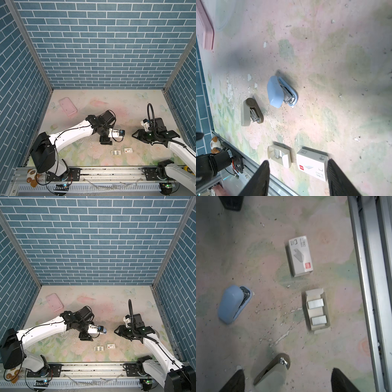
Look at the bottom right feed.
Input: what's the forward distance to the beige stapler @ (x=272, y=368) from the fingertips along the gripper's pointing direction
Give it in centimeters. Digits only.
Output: 7.1
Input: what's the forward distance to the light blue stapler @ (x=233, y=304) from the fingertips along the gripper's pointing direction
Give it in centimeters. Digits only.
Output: 10.4
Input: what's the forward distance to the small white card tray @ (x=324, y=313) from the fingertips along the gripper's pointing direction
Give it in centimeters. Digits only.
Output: 12.0
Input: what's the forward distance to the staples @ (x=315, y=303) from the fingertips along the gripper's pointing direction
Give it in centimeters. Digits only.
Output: 12.5
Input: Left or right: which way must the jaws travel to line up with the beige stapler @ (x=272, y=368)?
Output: left
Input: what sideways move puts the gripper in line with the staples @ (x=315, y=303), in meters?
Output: 0.049 to the right
